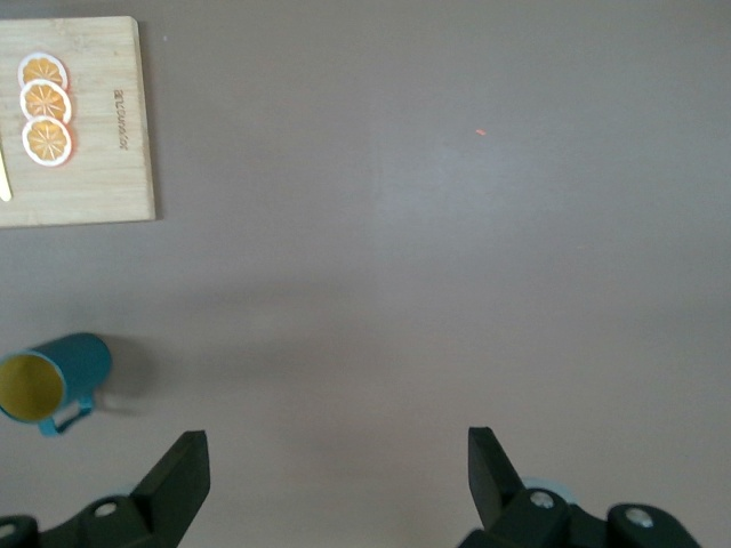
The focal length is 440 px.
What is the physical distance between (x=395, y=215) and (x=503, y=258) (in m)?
0.148

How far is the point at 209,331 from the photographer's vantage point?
1.872ft

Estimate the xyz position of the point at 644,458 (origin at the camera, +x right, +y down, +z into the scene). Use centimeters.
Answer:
(37.5, 24.8, 59.4)

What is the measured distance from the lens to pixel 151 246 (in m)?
0.558

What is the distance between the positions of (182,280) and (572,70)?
55.5 cm

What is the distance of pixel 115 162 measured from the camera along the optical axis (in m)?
0.528

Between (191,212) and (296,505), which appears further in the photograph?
(296,505)

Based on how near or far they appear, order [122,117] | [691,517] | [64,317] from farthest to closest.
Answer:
[691,517] > [64,317] > [122,117]

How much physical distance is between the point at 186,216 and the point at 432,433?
42.5 cm

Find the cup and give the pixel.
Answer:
(51,380)

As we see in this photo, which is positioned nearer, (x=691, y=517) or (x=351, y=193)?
(x=351, y=193)

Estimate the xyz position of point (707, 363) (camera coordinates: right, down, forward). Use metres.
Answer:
(0.451, 0.117, 0.581)

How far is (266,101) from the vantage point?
54.1cm

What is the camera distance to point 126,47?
515 millimetres

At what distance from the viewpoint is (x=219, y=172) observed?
55.0 cm

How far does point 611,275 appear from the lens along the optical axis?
0.568 m

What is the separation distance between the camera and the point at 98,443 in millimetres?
585

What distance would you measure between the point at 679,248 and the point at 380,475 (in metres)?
0.491
